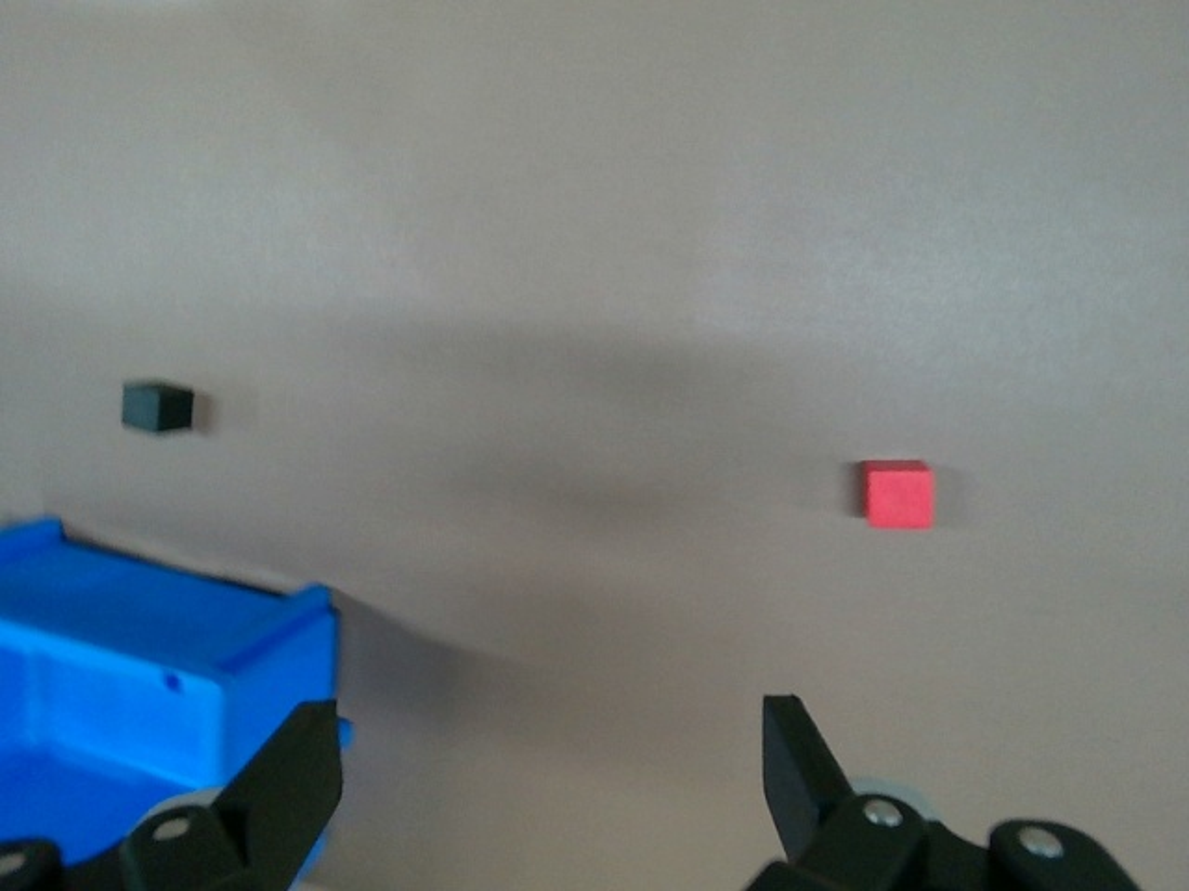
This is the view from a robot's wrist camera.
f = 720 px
closer to camera: the small dark block or the red cube?

the red cube

the red cube, width

1.5 inches

